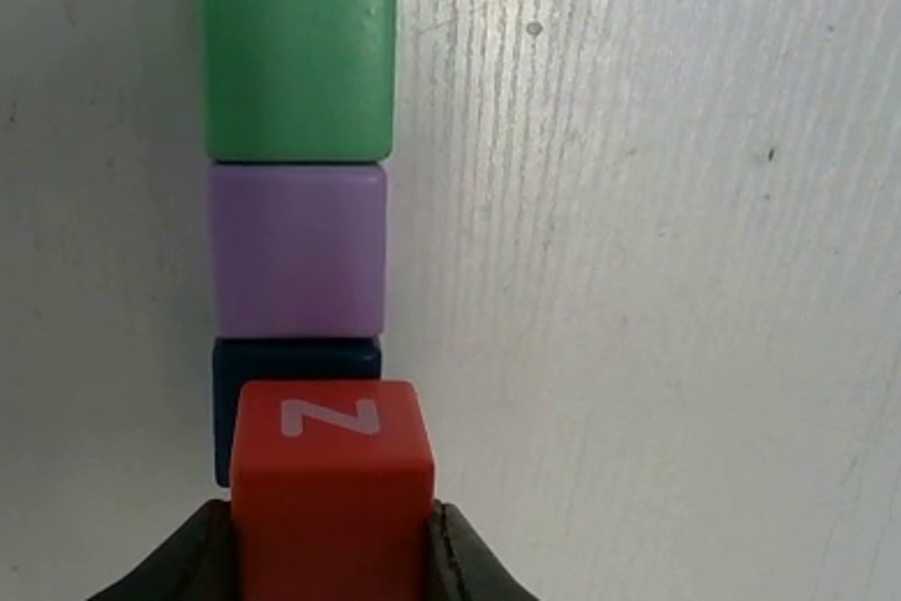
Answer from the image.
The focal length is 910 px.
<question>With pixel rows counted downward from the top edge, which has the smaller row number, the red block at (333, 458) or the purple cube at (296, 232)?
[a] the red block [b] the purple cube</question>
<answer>b</answer>
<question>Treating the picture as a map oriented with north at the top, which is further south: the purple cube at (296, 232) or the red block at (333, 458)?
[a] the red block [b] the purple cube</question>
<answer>a</answer>
